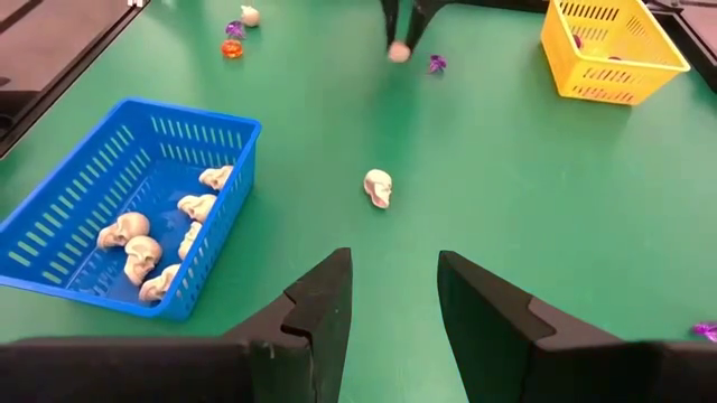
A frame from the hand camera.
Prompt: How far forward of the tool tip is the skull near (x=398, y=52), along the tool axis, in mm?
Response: 340 millimeters

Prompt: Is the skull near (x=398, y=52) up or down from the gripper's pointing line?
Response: Up

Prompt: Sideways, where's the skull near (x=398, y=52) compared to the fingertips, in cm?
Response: Right by 2.8 centimeters

